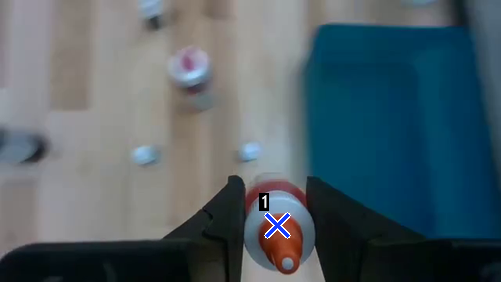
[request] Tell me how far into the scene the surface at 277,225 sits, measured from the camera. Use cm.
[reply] 8.4
